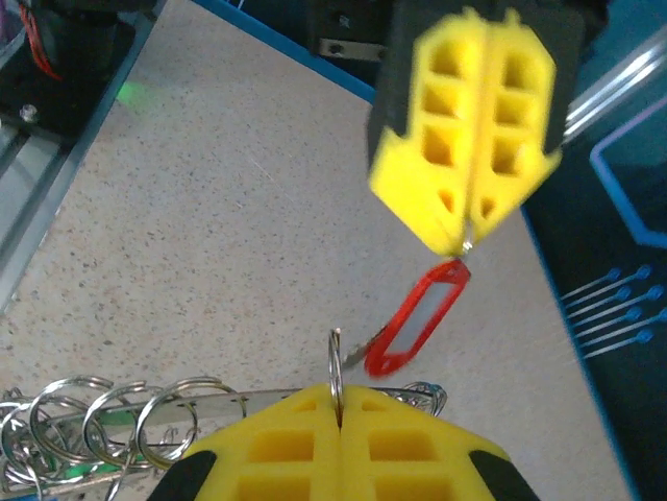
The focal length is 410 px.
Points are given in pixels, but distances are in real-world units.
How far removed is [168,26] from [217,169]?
0.755 feet

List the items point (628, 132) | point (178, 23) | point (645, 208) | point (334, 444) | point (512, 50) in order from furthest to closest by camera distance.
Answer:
point (628, 132)
point (645, 208)
point (178, 23)
point (512, 50)
point (334, 444)

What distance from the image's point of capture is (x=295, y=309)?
1.271 ft

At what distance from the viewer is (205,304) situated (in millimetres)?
340

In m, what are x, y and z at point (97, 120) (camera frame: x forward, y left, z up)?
(0.376, 0.221, 0.125)

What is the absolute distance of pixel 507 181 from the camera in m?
0.115

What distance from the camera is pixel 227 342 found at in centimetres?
33.4

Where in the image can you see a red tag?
(417, 318)

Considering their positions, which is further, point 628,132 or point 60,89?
point 628,132

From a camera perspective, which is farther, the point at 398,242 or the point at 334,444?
the point at 398,242

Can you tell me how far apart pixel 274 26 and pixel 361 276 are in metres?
0.475

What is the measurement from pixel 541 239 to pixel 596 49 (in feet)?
1.141

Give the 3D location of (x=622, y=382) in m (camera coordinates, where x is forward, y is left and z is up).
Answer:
(0.609, -0.434, -0.193)

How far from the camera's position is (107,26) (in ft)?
1.146

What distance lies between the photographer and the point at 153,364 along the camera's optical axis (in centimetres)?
29.3

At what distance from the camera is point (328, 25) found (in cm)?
14.4

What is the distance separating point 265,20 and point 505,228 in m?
0.547

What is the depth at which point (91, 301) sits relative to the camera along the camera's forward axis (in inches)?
11.51
